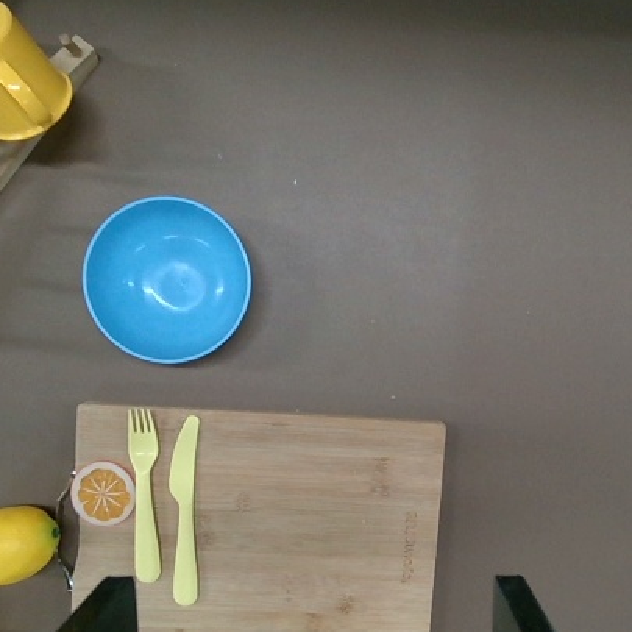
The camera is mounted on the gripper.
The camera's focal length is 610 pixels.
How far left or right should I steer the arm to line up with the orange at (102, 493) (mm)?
Probably 214 millimeters to the left.
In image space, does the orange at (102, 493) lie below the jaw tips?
No.
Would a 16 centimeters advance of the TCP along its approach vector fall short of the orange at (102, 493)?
Yes.
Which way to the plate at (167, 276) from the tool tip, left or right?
Left for the plate at (167, 276).
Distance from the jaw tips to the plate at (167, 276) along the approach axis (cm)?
Around 37.1 centimeters forward.
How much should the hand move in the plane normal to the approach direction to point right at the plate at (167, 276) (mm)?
The gripper should go 153 millimeters to the left and 103 millimeters up.
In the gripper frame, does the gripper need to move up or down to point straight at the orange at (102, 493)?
Shift down.
